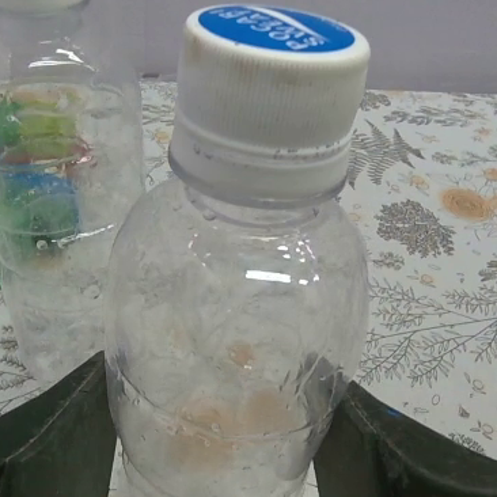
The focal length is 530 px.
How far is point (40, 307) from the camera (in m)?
0.22
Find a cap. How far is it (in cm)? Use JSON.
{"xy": [272, 78], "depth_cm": 7.2}
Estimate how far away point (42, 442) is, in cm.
8.6
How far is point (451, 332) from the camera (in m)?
0.33
